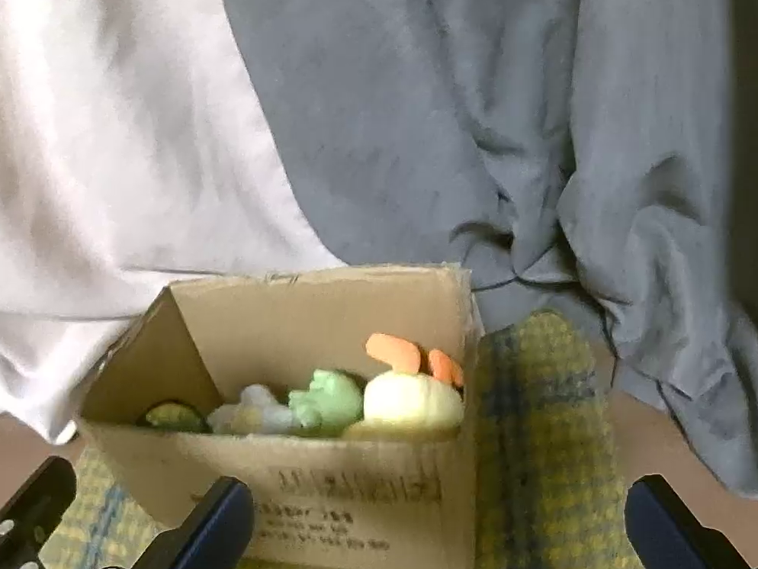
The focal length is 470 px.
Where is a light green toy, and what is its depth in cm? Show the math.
Pixel: (332, 403)
Opposite edges: (299, 423), (355, 381)
Size in the image = √((355 - 299)² + (423 - 381)²) = 70 px
Physical size ≈ 4.9 cm
Distance = focal length · physical size / size in the image = 470 · 4.9 / 70 = 32.9 cm
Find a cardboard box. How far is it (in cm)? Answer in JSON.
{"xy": [336, 503], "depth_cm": 22.5}
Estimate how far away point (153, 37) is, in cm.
27.1
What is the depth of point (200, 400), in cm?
36.3
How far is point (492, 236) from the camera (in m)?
0.396
